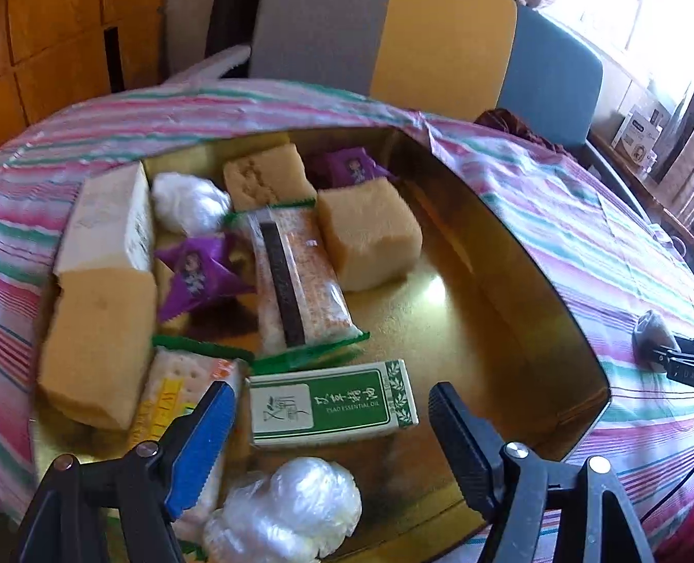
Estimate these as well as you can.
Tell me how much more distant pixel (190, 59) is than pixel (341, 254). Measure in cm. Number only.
80.1
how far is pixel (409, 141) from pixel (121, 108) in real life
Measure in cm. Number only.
46.9
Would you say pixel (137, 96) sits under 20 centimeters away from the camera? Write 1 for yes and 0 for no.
0
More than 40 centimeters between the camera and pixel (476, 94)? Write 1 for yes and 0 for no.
1
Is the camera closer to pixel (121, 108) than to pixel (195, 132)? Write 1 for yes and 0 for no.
0
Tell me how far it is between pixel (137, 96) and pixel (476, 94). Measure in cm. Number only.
87.6
